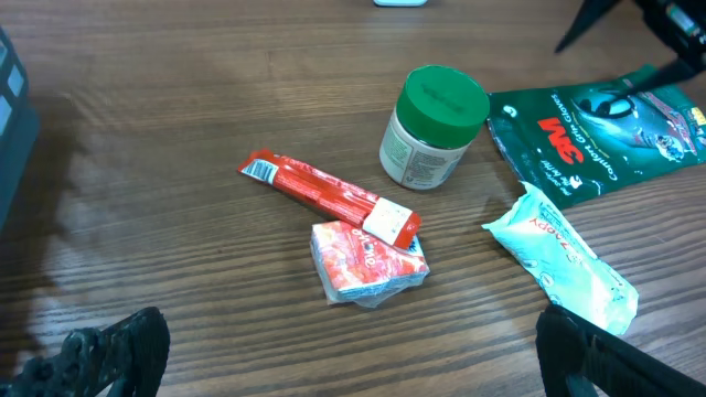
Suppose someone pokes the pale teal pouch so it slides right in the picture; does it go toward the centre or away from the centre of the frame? Away from the centre.
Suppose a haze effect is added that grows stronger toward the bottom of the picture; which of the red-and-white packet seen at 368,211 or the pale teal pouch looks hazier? The pale teal pouch.
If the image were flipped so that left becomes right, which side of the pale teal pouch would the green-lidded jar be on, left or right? Right.
